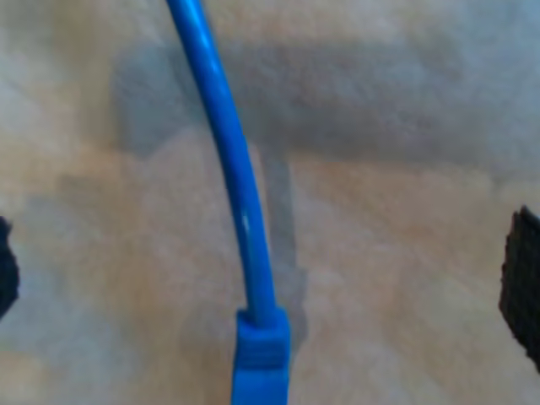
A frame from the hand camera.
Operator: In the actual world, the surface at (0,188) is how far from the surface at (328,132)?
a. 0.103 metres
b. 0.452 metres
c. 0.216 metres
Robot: a. 0.103 metres
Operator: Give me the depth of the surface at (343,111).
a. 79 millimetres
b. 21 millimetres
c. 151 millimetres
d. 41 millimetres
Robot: c. 151 millimetres
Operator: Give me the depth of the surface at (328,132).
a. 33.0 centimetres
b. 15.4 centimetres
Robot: b. 15.4 centimetres
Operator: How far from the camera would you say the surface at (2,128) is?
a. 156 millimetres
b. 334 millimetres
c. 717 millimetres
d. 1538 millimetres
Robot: a. 156 millimetres
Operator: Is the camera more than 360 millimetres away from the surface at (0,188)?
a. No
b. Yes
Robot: a. No
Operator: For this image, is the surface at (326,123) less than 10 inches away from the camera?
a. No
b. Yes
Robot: b. Yes
